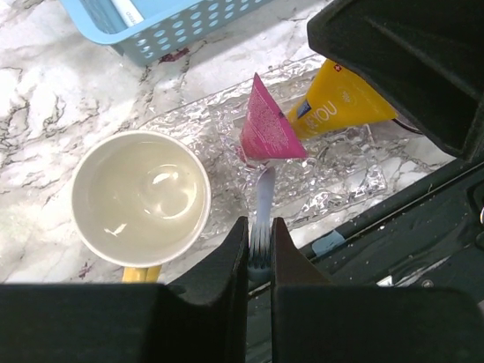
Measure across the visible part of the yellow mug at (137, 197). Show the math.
Real span ~ 8.0 cm
Edge pixels: (89, 149), (188, 248)
Apparent span = sqrt((188 - 89)**2 + (248 - 149)**2) = 140 px
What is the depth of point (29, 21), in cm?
28.5
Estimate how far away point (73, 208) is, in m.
0.195
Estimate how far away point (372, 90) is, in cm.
17.1
